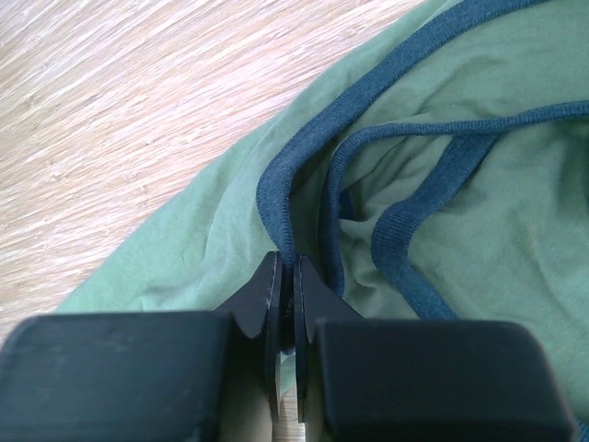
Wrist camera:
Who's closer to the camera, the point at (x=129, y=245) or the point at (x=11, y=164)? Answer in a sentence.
The nearer to the camera, of the point at (x=129, y=245) and the point at (x=11, y=164), is the point at (x=129, y=245).
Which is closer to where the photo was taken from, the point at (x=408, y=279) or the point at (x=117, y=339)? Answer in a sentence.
Depth-wise, of the point at (x=408, y=279) and the point at (x=117, y=339), the nearer is the point at (x=117, y=339).
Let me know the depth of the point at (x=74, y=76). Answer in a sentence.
Seen from the camera, the point at (x=74, y=76) lies at a depth of 31.0 cm.
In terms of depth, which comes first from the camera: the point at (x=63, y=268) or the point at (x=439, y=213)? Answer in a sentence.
In the comparison between the point at (x=63, y=268) and the point at (x=439, y=213), the closer to the camera is the point at (x=439, y=213).
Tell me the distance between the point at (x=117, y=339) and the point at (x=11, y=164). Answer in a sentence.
The vector from the point at (x=117, y=339) to the point at (x=11, y=164) has a length of 41.8 cm.
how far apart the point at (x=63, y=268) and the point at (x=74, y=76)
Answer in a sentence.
A straight line from the point at (x=63, y=268) to the point at (x=74, y=76) would be 16.8 cm long.
